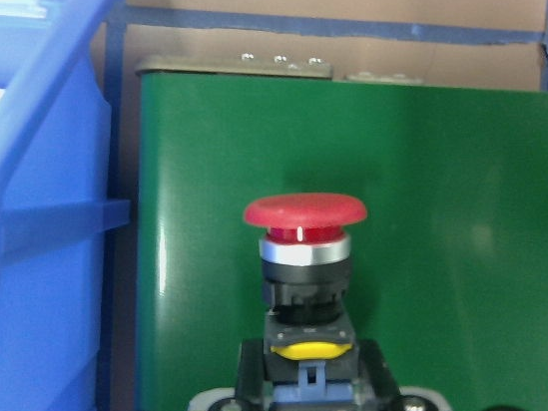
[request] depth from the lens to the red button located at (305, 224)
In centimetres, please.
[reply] About 13.9 cm
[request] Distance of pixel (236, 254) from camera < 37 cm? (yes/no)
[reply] Yes
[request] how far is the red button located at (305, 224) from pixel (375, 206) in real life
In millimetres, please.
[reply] About 69 mm
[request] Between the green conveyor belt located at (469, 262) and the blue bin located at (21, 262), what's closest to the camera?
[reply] The blue bin
